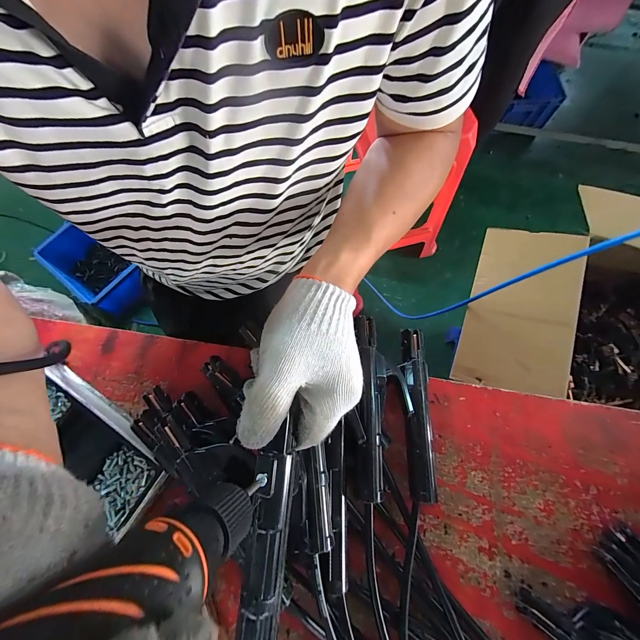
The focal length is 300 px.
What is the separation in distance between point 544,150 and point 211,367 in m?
1.772

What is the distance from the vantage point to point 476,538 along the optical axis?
33.4 centimetres

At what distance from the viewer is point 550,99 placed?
1329 mm

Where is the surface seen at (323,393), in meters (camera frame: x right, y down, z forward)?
(0.003, 0.052, 0.212)

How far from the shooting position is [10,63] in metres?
0.149

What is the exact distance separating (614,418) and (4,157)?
634 mm

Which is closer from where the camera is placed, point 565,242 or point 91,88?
point 91,88

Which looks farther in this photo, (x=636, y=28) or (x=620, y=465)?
(x=636, y=28)

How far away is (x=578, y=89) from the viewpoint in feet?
5.482

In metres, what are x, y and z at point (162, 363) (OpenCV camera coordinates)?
(-0.213, 0.059, 0.400)

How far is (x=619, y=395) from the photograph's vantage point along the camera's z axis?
591mm

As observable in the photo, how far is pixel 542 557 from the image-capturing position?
1.074 ft

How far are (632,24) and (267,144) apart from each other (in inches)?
102.35

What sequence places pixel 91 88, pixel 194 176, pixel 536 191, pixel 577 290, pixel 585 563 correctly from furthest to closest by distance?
1. pixel 536 191
2. pixel 577 290
3. pixel 585 563
4. pixel 194 176
5. pixel 91 88

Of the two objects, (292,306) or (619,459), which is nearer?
(292,306)

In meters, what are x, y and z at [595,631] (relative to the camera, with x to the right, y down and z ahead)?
(0.266, 0.301, 0.287)

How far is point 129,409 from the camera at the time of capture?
0.383 metres

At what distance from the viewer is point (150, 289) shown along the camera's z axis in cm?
49.1

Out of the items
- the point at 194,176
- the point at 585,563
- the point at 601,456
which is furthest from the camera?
the point at 601,456

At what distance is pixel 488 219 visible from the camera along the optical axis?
133.2 cm

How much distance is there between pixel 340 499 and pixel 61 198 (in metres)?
0.354

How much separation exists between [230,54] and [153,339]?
1.164 ft

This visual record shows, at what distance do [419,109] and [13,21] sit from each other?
0.261m
